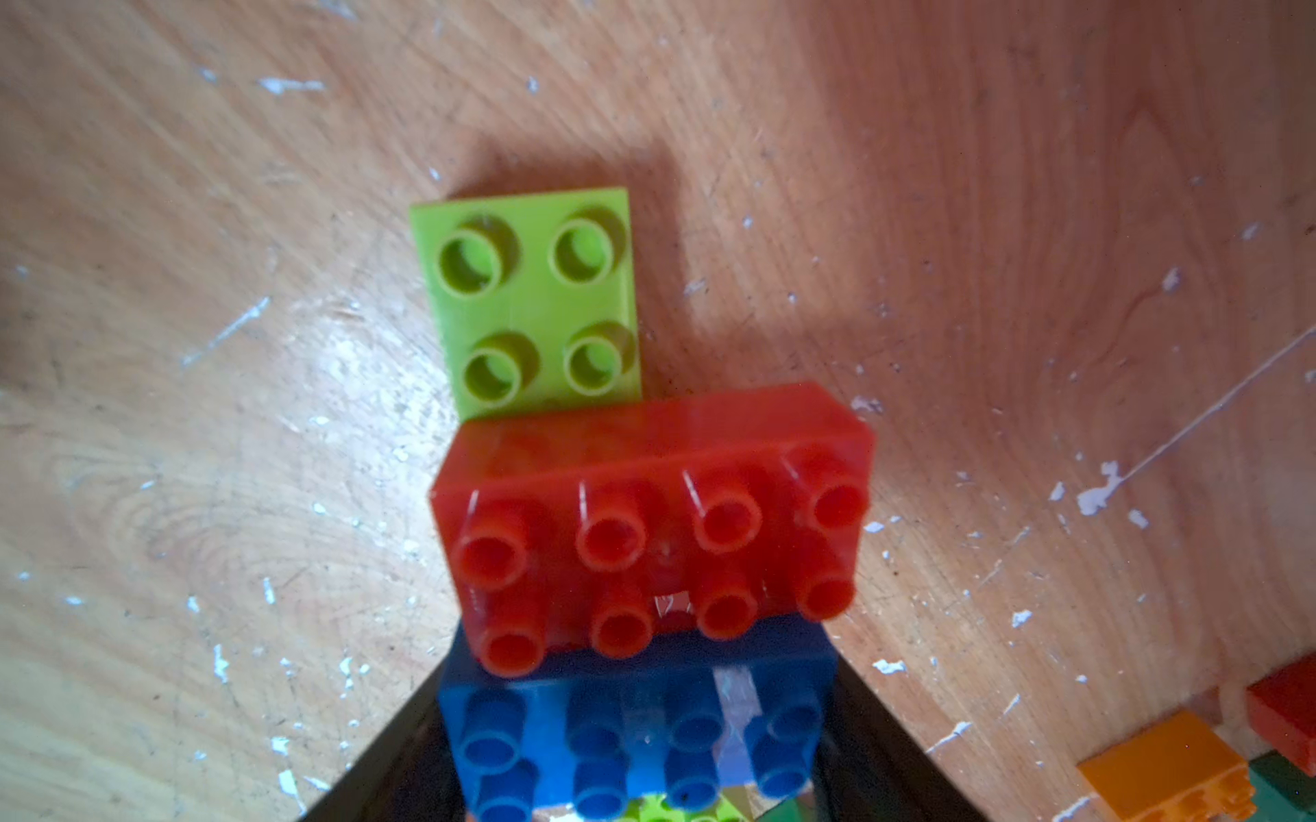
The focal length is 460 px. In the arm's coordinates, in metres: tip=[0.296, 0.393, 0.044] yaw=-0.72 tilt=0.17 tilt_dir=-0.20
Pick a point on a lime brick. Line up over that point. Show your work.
Lime brick: at (528, 261)
Going straight down, the gripper lands at: (647, 664)
Error right in the picture ≈ -0.018 m
Error up in the picture ≈ 0.075 m
Picture right, in the arm's axes = (cos(yaw), sin(yaw)) = (cos(-0.72), sin(-0.72)) = (0.752, -0.659)
Picture up, in the arm's axes = (-sin(yaw), cos(yaw)) = (0.659, 0.752)
Move = error right × picture right + error up × picture up = -0.018 × (0.752, -0.659) + 0.075 × (0.659, 0.752) = (0.036, 0.068) m
Goal = tip + move = (0.296, 0.393) + (0.036, 0.068) = (0.332, 0.461) m
Length of the move = √(0.036² + 0.068²) = 0.077 m
Already lined up (within 0.02 m)? 0.077 ≥ 0.02, so no
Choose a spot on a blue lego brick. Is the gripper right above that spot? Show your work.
Blue lego brick: at (728, 709)
Going straight down, the gripper lands at: (647, 664)
Error right in the picture ≈ 0.011 m
Error up in the picture ≈ 0.011 m (measured parallel to the ground, though from here the point appears below the landing spot)
Picture right, in the arm's axes = (cos(yaw), sin(yaw)) = (cos(-0.72), sin(-0.72)) = (0.752, -0.659)
Picture up, in the arm's axes = (-sin(yaw), cos(yaw)) = (0.659, 0.752)
Move = error right × picture right + error up × picture up = 0.011 × (0.752, -0.659) + 0.011 × (0.659, 0.752) = (0.016, 0.001) m
Goal = tip + move = (0.296, 0.393) + (0.016, 0.001) = (0.312, 0.394) m
Length of the move = √(0.016² + 0.001²) = 0.016 m
Lined up (within 0.02 m)? 0.016 < 0.02, so yes
